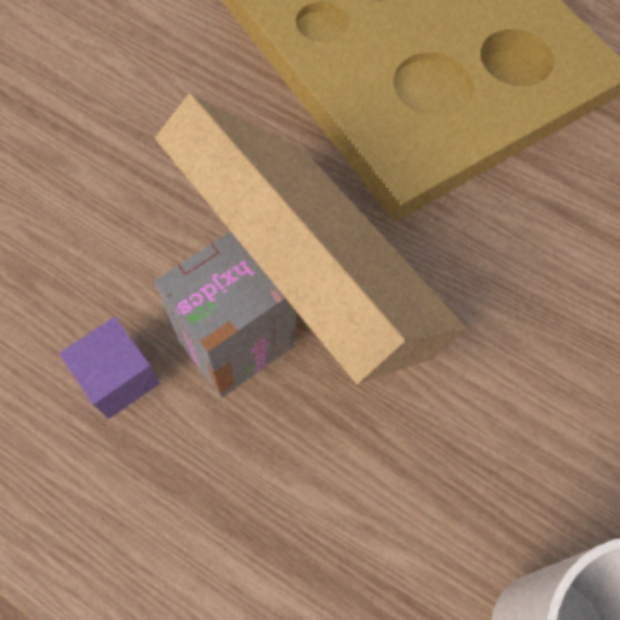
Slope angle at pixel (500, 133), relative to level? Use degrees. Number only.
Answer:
0
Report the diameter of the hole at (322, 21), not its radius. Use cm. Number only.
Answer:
4
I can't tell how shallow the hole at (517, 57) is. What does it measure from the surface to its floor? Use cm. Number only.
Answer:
2
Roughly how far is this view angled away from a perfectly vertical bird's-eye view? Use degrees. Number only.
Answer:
22
